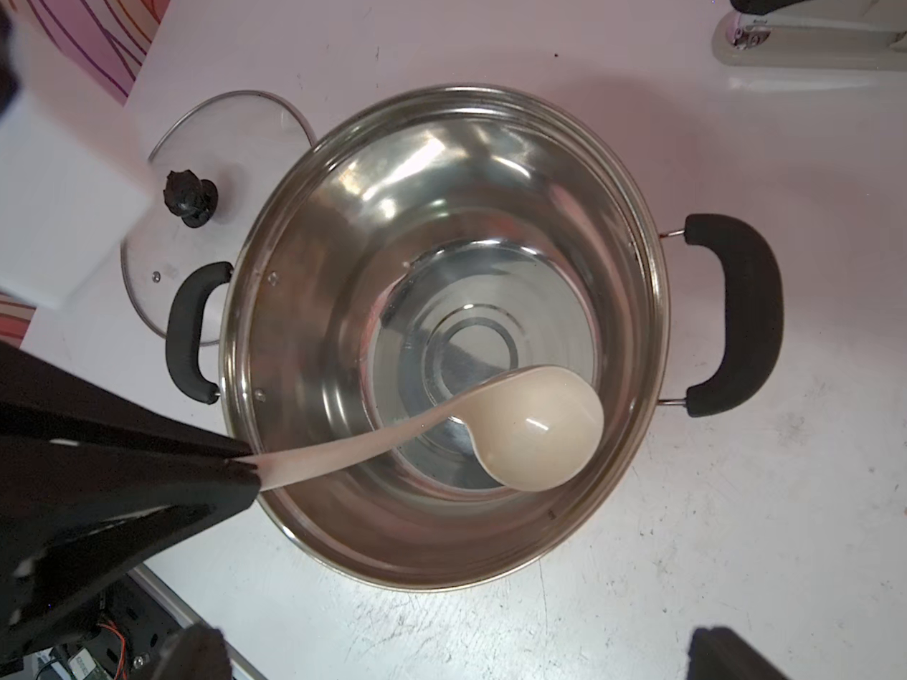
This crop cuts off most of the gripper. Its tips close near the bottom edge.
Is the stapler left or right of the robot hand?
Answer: That's right.
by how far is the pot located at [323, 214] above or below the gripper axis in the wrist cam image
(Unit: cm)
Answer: Just 3.5 cm up.
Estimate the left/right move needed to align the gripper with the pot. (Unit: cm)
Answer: Roughly 10.2 cm left.
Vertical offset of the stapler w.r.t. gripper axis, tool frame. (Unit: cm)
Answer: Estimate: 14.0 cm up.
